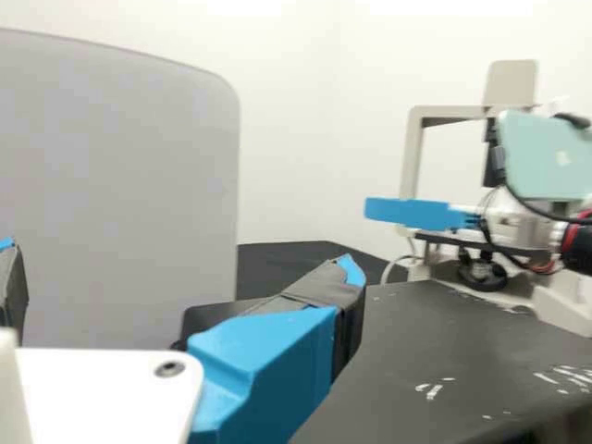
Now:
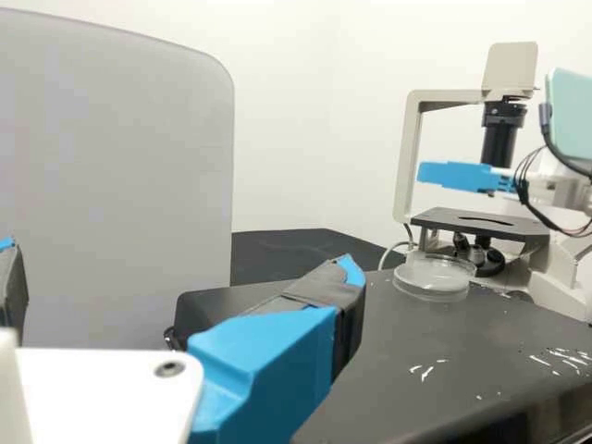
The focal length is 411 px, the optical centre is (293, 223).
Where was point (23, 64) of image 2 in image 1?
[36, 84]
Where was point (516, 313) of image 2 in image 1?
[521, 329]
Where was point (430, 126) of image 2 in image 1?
[434, 140]
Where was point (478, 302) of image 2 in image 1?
[482, 317]
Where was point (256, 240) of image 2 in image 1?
[259, 253]
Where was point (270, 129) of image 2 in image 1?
[273, 142]
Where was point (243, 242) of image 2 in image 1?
[246, 255]
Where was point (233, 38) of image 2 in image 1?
[237, 53]
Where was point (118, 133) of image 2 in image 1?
[127, 151]
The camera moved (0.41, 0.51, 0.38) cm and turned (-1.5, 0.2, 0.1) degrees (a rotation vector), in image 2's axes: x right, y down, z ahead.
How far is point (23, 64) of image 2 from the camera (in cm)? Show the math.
Same point in image 1: (36, 84)
Lens distortion: small
With the camera's turn undone = (36, 84) rotated by (1.5, -0.2, -0.1) degrees = (31, 72)
Shift in x = 31 - 23 = 8 px, too small to triangulate
Depth by eye ≈ 32.7 cm
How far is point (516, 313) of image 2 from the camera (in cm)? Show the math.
Same point in image 1: (521, 329)
Lens distortion: small
With the camera's turn undone = (521, 329) rotated by (1.5, -0.2, -0.1) degrees = (518, 317)
Shift in y = 317 - 313 = 4 px, too small to triangulate
Depth by eye ≈ 41.5 cm
